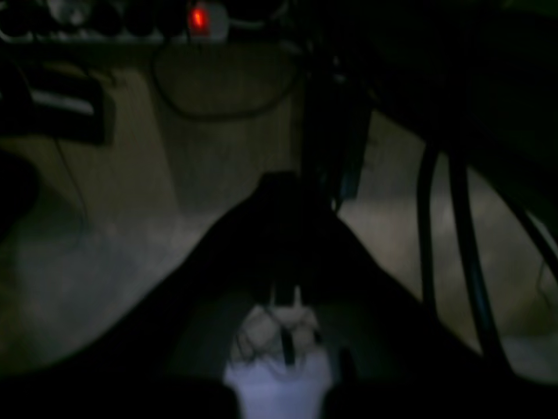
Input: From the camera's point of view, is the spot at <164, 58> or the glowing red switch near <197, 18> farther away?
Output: The spot at <164, 58> is the more distant one.
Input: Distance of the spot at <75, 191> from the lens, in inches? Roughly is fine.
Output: The depth is 28in.
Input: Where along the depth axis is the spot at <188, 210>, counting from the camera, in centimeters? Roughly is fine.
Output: It's 77cm away.
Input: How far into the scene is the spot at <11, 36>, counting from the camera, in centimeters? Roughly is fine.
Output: About 42cm from the camera.
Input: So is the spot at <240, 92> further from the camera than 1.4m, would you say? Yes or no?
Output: No
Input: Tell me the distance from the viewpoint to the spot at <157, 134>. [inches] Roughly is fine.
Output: It's 26in away.
